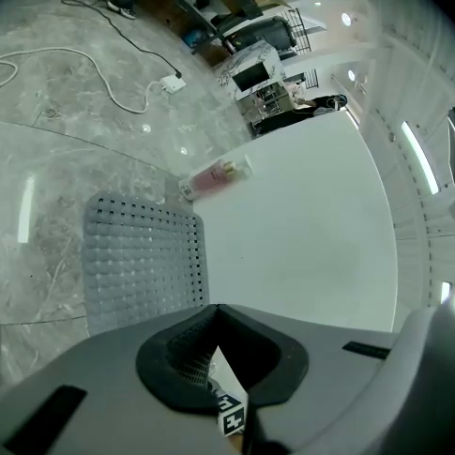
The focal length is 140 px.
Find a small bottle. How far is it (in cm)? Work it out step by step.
Pixel: (222, 173)
Edge pixels: (211, 166), (220, 188)
Apparent size = sqrt((220 - 211)^2 + (188 - 166)^2) = 24 px
True size ≈ 7.2 cm
Depth = focal length * true size / apparent size = 140 * 7.2 / 24 = 42.0 cm
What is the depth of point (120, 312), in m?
0.267
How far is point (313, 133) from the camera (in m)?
0.279
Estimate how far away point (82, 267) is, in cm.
22.4
